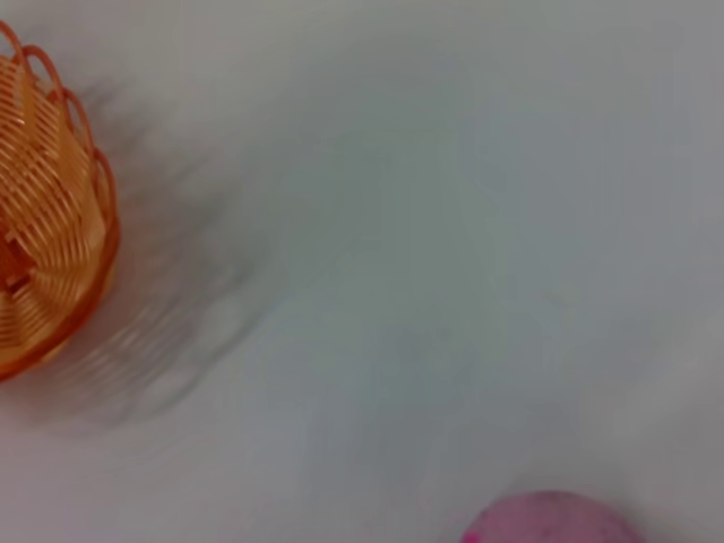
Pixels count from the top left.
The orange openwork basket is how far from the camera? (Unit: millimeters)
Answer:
279 mm
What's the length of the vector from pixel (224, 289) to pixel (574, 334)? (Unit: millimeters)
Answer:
135 mm
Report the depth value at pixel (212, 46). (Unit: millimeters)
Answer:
334 mm
